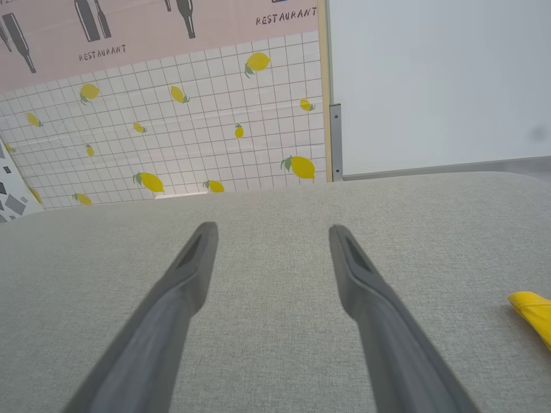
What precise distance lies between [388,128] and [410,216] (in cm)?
75.6

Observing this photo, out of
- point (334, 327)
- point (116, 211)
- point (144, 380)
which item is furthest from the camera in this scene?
point (116, 211)

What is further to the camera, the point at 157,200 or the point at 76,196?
the point at 76,196

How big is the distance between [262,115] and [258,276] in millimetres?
731

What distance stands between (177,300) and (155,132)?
3.367 ft

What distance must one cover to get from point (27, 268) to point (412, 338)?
49.1cm

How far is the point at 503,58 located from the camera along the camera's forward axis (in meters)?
0.892

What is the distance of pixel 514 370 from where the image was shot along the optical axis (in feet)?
0.638

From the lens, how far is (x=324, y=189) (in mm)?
475

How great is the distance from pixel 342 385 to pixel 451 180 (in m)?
0.373

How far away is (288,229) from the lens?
0.371 meters

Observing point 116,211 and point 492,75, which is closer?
point 116,211

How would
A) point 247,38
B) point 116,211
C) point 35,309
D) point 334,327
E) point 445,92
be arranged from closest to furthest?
point 334,327, point 35,309, point 116,211, point 247,38, point 445,92

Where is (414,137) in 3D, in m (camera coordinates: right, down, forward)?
(0.502, -0.250, 1.039)

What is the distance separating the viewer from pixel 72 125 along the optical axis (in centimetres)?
98.0

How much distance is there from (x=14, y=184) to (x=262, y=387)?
1.456 meters

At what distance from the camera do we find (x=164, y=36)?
0.828 metres

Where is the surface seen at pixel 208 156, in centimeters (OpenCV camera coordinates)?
(-24.3, -17.9, 101.1)

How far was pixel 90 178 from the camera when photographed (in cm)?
108.4

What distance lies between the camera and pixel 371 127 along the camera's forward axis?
102.1cm

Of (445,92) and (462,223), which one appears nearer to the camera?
(462,223)

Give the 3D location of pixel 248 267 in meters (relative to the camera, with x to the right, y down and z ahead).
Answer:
(-0.030, 0.068, 0.314)

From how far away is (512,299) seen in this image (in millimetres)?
224
